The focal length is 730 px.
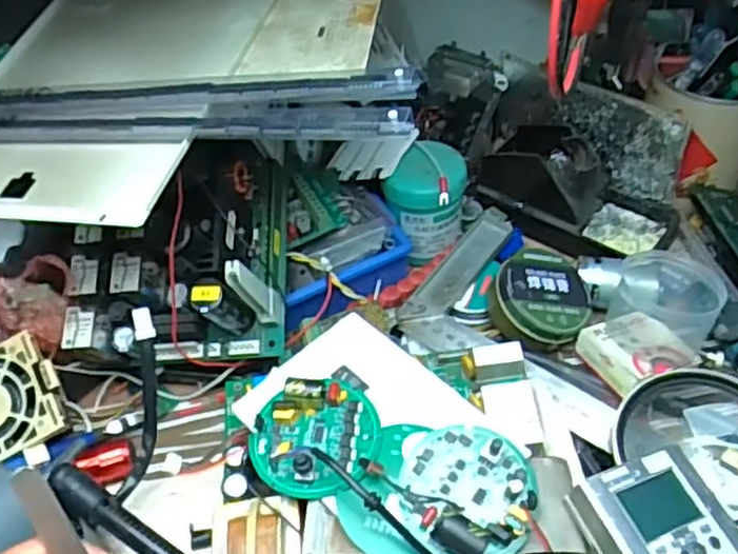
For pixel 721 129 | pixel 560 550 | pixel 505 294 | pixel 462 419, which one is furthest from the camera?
pixel 721 129

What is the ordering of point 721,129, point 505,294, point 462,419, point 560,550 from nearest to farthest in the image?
point 560,550
point 462,419
point 505,294
point 721,129

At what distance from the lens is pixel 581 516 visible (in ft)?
1.207

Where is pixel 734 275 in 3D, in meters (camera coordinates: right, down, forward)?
(0.258, -0.001, 0.510)

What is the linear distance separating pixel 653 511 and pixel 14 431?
1.155 feet

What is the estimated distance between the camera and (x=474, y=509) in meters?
0.378

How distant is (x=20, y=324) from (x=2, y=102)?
0.425ft

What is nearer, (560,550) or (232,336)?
(560,550)

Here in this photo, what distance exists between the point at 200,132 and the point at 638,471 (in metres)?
0.283

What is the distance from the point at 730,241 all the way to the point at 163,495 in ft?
1.349

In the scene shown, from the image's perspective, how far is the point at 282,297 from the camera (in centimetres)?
46.3

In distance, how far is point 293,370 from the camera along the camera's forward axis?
440 millimetres

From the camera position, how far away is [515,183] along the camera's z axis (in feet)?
1.877

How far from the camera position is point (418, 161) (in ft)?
1.740

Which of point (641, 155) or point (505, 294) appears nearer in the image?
point (505, 294)

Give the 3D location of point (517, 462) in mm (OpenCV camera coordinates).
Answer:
(79, 98, 386)

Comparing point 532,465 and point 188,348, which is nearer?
point 532,465

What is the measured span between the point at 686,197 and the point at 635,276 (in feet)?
0.369

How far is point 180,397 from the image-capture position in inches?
19.49

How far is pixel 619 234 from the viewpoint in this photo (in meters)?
0.558

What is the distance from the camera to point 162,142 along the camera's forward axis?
38.0cm

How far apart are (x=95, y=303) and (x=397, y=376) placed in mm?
191

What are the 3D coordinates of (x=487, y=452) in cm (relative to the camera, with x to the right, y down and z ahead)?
(6.3, 9.3, 38.7)
